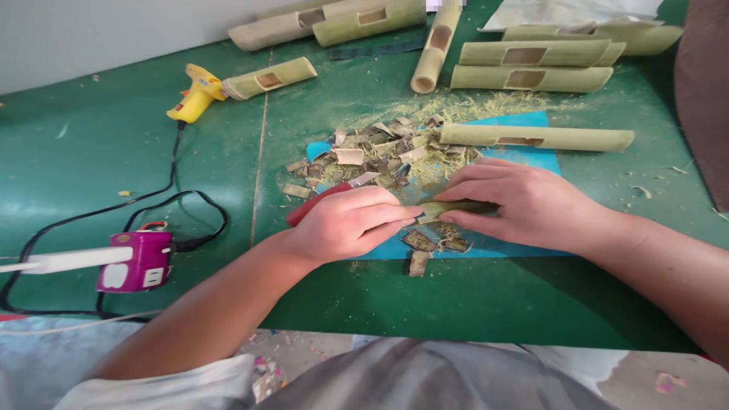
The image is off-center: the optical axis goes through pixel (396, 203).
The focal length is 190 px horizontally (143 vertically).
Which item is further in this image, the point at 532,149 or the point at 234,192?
the point at 234,192

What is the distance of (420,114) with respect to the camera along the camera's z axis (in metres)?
0.241

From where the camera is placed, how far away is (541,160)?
0.203 meters

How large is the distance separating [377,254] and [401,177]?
0.123 m

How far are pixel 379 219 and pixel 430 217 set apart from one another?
0.204 feet

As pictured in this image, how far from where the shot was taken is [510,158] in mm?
210

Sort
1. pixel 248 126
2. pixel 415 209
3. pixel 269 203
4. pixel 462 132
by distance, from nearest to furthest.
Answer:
pixel 415 209 → pixel 462 132 → pixel 269 203 → pixel 248 126

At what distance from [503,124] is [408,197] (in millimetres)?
157

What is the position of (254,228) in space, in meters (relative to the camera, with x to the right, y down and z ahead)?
(-0.196, 0.045, 0.255)

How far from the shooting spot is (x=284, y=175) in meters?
0.260

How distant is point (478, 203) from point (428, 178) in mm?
71

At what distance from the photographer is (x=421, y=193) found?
219mm

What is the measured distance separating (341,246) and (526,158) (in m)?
0.226

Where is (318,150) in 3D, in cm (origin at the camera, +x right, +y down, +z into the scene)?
(-10.7, -9.7, 25.4)

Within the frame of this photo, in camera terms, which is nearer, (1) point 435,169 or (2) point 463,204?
(2) point 463,204

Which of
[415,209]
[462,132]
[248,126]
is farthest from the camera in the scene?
[248,126]

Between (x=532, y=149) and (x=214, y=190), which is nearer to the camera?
(x=532, y=149)

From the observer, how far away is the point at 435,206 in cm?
18.8

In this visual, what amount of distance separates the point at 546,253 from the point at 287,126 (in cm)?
38.9

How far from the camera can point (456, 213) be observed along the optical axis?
0.563 ft

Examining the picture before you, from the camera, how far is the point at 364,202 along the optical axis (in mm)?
149

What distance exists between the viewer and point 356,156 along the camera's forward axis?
233mm

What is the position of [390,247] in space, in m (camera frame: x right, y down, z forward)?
(-0.007, 0.066, 0.214)
